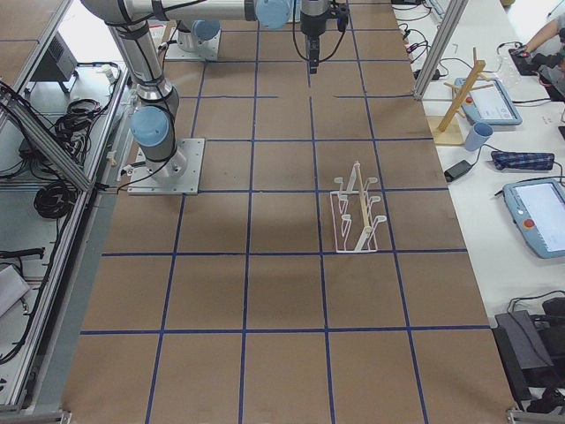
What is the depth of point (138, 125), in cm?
102.4
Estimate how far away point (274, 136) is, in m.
1.30
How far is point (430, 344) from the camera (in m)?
0.92
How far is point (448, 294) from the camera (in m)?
0.99
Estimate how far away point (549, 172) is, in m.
1.30
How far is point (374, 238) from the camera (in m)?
1.08
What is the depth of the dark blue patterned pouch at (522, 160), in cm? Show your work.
True size ≈ 23.2 cm
Edges: (493, 160), (552, 161)
Size in pixels = √((552 − 493)² + (161 − 160)²) = 59 px
Focal length ≈ 320 px
Depth = focal length × true size / size in pixels = 320 × 23.2 / 59 = 125.8 cm
